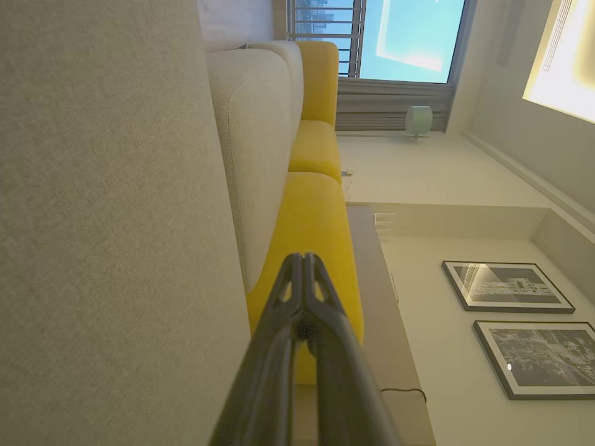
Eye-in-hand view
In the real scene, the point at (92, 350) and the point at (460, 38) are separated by 4.35 metres, point to point.
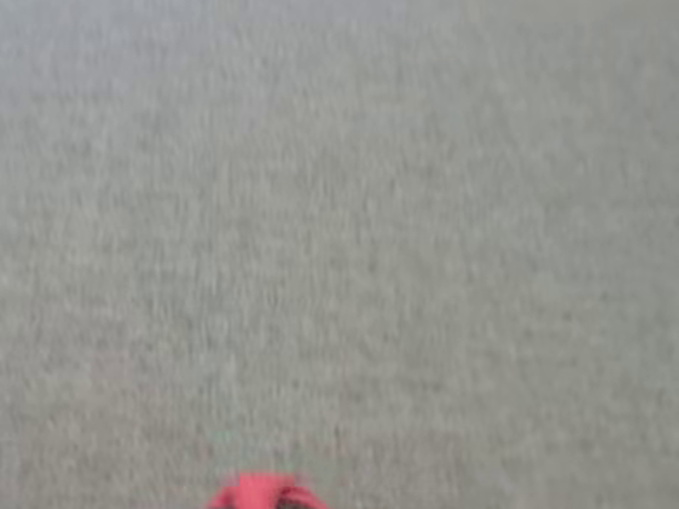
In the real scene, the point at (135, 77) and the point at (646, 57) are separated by 0.12 metres, point to point.
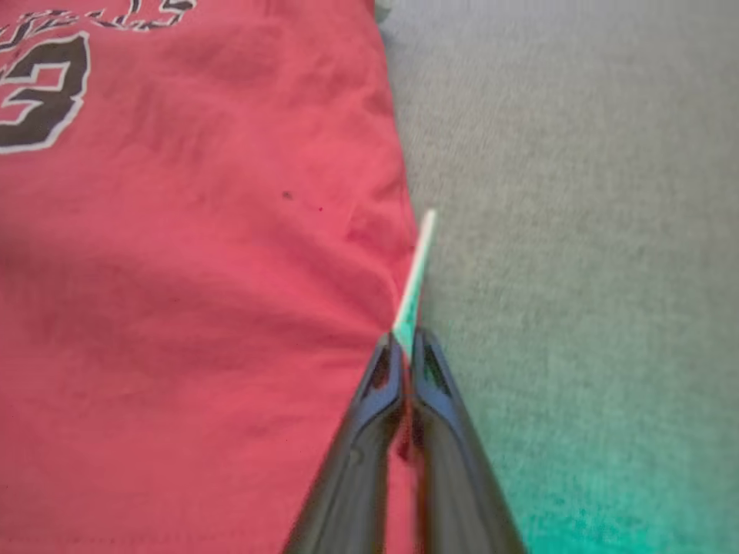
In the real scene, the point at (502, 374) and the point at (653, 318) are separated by 0.05 metres, point to point.
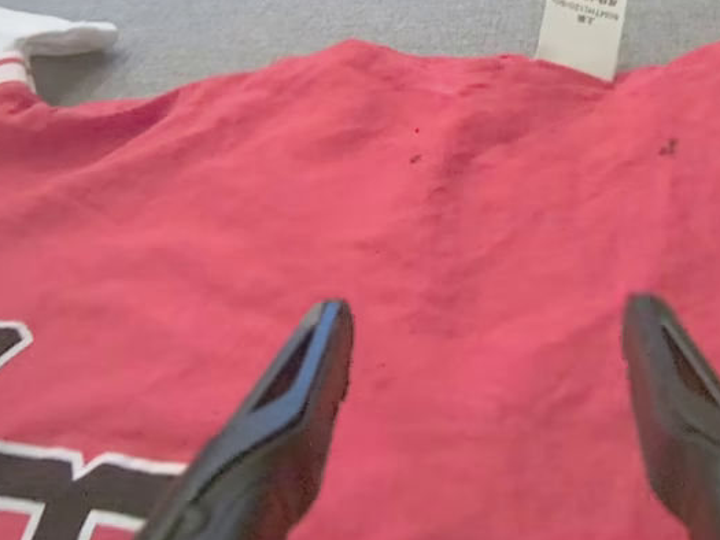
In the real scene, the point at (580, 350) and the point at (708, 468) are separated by 0.08 metres, point to point.
